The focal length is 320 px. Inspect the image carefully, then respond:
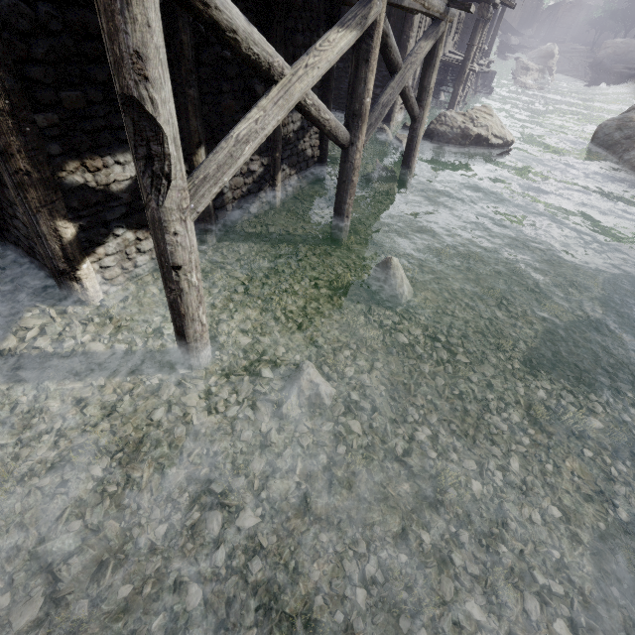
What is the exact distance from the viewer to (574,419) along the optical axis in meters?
5.11

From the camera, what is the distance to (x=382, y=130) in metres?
13.3

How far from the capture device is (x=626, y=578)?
3.66 meters

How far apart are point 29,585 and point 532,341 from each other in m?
8.05

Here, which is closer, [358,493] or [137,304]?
[358,493]

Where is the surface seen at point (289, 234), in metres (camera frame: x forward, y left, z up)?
(7.77, 0.69, 2.03)

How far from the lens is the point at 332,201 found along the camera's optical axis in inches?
366

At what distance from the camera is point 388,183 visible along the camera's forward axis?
35.0ft

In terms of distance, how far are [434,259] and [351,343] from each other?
3.97 meters

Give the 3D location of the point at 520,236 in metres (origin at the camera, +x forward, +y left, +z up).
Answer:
(9.73, -6.22, 2.48)

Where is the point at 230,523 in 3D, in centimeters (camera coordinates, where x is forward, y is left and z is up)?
(350, 96, -227)

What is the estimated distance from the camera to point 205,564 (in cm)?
322

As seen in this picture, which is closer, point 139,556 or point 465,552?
point 139,556

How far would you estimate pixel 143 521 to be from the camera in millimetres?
3375

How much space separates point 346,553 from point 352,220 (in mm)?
7541

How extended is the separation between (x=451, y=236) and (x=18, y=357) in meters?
9.73

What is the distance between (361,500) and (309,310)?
3.33 m

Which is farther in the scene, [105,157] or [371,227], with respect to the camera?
[371,227]

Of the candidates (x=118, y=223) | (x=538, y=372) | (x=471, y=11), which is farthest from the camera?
(x=471, y=11)

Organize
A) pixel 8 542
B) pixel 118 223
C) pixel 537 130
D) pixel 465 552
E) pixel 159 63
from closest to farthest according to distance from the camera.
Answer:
pixel 159 63
pixel 8 542
pixel 465 552
pixel 118 223
pixel 537 130

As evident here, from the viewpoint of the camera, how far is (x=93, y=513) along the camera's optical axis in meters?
3.36

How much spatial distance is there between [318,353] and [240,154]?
317 centimetres

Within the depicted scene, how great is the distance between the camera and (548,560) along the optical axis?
12.1 ft
